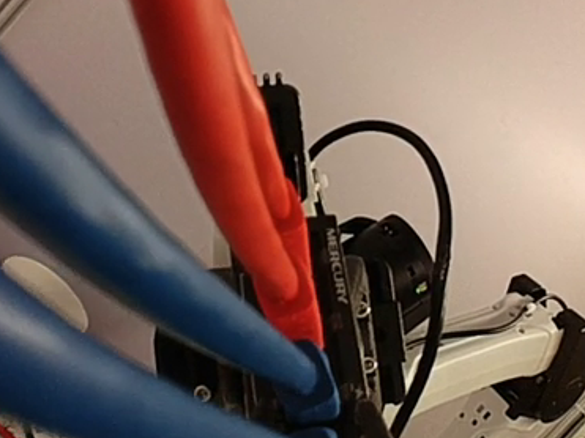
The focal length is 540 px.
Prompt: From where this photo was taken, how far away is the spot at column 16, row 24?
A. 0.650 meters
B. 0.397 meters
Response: A. 0.650 meters

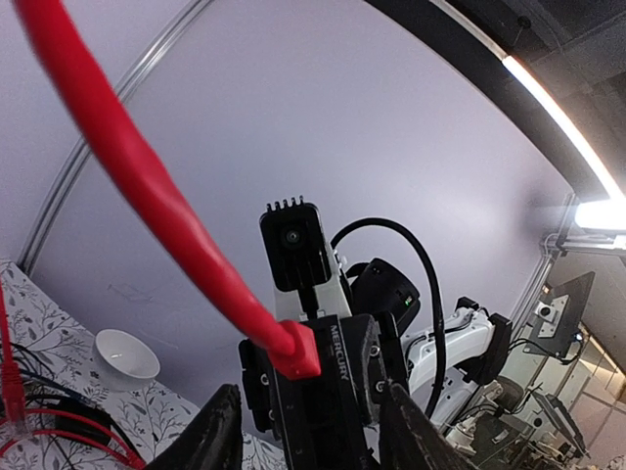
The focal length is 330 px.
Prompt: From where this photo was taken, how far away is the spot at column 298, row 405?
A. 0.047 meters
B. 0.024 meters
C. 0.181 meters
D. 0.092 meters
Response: D. 0.092 meters

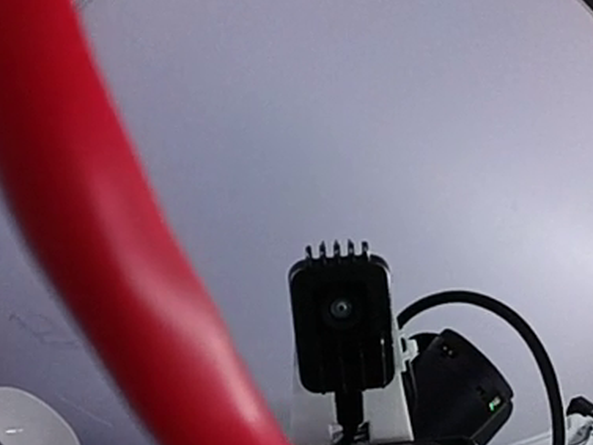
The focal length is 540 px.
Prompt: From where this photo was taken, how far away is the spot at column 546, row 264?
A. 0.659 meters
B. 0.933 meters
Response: A. 0.659 meters

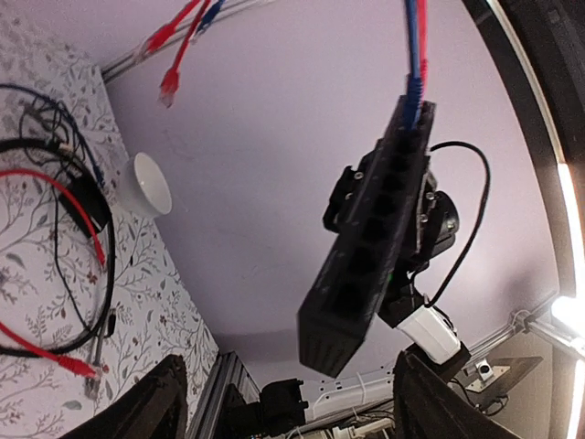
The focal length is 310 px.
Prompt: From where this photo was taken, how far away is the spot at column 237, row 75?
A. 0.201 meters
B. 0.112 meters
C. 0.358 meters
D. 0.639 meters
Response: D. 0.639 meters

